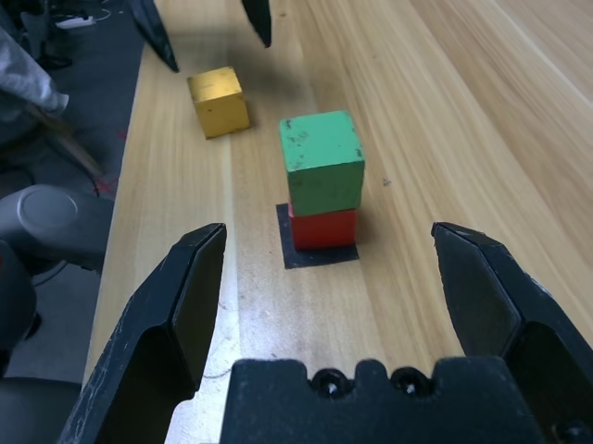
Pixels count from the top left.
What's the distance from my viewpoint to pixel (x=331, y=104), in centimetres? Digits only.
33.1

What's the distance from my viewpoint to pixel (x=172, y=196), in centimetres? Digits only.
27.8

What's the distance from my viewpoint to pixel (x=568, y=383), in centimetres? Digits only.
6.9

